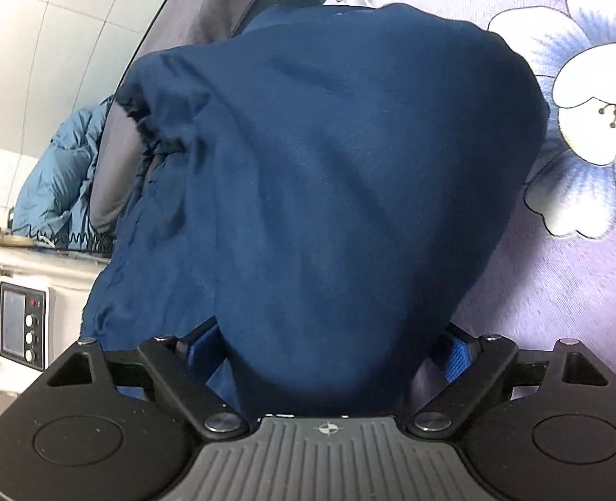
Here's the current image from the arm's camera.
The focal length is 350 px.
Query: How far from the camera would you say the light blue quilted jacket @ (63, 171) is? Answer in inches. Format: JSON
Result: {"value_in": 45.2}
Query: Which is closest to the camera between the spot at pixel (520, 260) and the spot at pixel (412, 123)? Format: JSON
Result: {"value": "spot at pixel (412, 123)"}
Query: I'd like to know the distance between the light blue quilted jacket @ (63, 171) and the spot at pixel (518, 131). Answer in inches. Format: JSON
Result: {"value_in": 59.8}
Query: Tell me the distance between the camera and the spot at pixel (498, 87). Answer in inches. Format: JSON
Result: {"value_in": 3.2}
Query: Which has the larger distance to the camera, the spot at pixel (518, 131) or the spot at pixel (360, 430)? Format: JSON
Result: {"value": "spot at pixel (518, 131)"}
Query: Give me the depth of the spot at pixel (31, 243). Answer in inches. Format: JSON
Result: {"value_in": 28.7}
